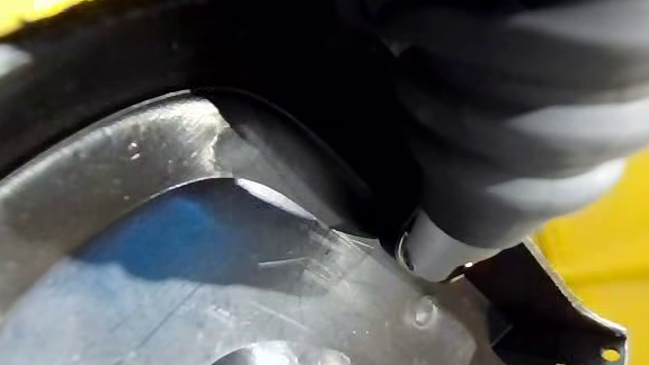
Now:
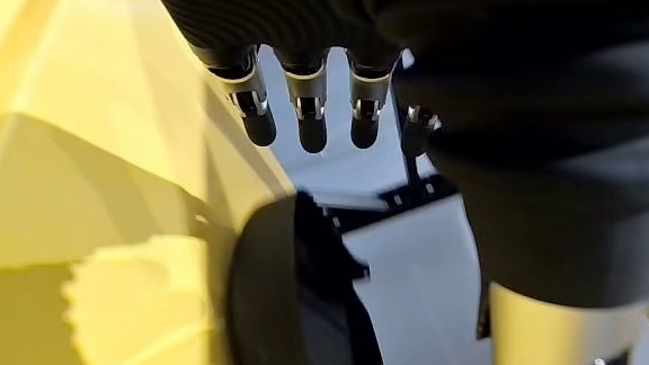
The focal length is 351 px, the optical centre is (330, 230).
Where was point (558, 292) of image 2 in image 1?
on the gripper
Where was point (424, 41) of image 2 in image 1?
on the gripper
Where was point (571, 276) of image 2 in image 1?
on the gripper
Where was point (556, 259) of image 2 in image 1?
on the gripper
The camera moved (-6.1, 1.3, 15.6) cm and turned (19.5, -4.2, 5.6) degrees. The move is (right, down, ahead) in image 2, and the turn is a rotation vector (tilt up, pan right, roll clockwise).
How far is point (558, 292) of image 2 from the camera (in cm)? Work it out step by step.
Match in image 1: it moves with the camera, so can't triangulate
Depth ~ 5.7 cm
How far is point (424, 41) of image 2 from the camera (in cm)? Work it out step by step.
Match in image 1: it moves with the camera, so can't triangulate
Depth ~ 5.6 cm
